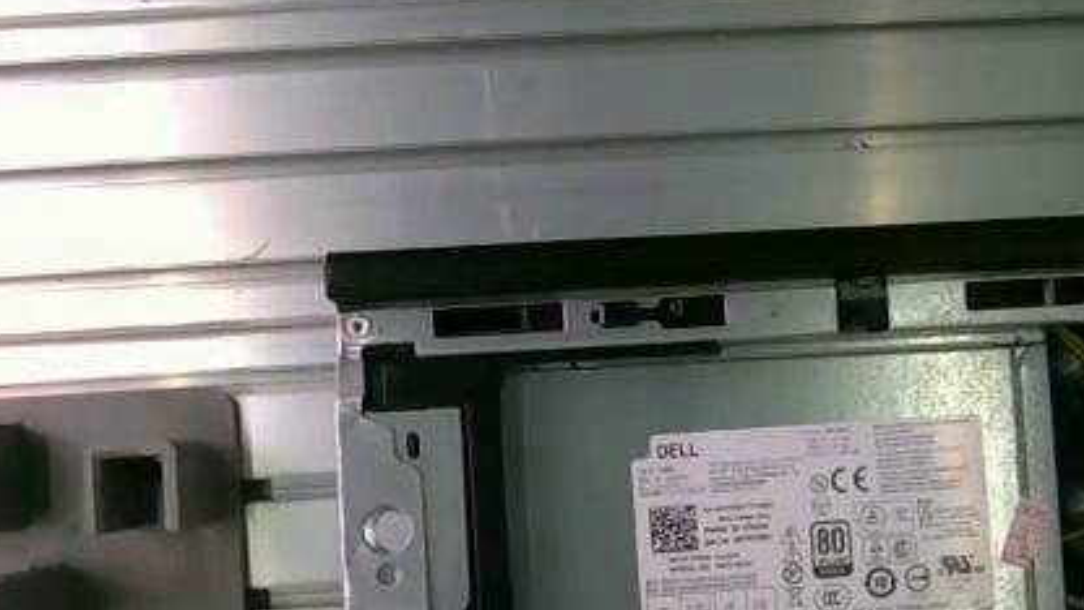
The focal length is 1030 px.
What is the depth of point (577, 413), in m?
0.223
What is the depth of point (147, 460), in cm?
34.9
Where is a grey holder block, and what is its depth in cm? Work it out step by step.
Location: (142, 488)
Opposite edges: (85, 490), (216, 485)
Span in the image = sqrt((216 - 85)^2 + (490 - 485)^2) = 131 px
True span: about 4.4 cm
Distance = focal length * true span / span in the image = 1030 * 4.4 / 131 = 34.6 cm
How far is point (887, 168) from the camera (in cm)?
39.0
